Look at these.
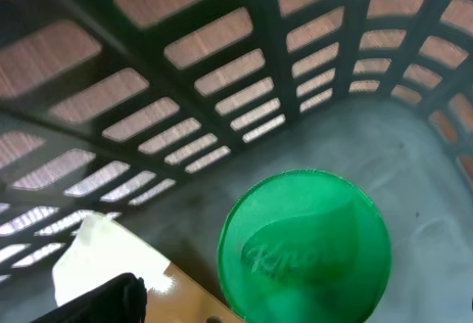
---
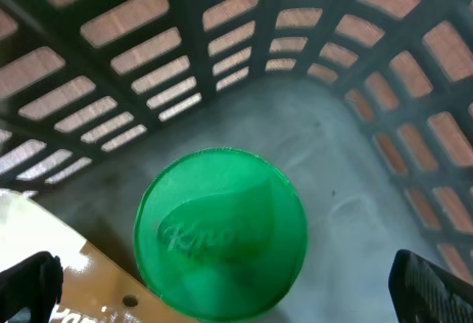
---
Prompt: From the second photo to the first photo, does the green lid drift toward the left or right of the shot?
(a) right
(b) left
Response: (a) right

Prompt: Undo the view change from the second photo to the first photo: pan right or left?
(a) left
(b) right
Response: (b) right

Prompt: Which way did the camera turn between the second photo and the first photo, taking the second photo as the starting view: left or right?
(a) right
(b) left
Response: (b) left

